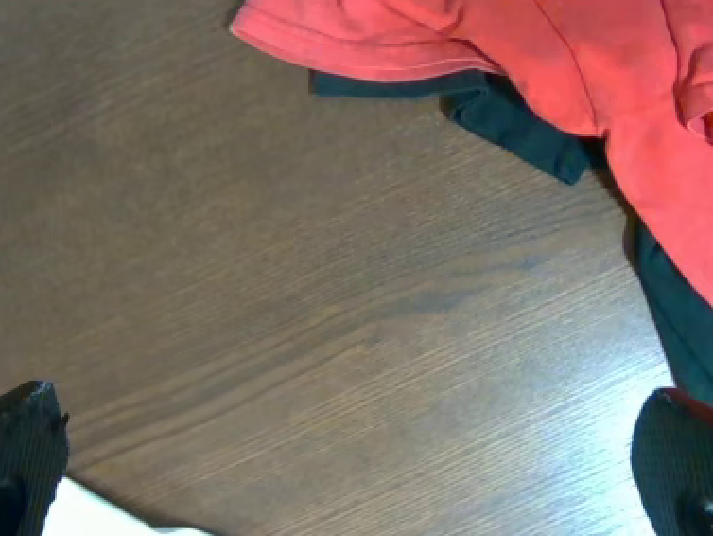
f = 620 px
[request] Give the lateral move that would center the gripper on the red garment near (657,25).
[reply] right by 6.4 in
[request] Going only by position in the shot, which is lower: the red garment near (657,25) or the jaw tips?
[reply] the jaw tips
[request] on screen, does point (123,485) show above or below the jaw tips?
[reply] below
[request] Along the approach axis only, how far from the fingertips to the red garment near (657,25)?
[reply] 10.3 in
